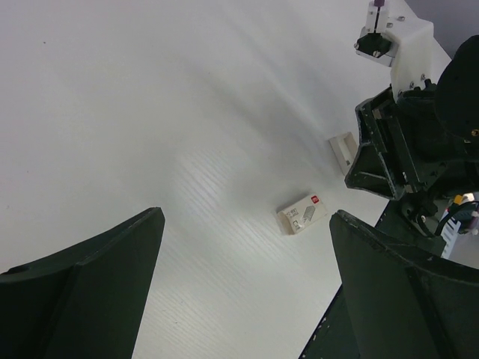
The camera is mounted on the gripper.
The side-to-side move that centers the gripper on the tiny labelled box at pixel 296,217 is 58 mm to the right.
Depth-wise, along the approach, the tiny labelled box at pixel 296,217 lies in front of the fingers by 100 mm.
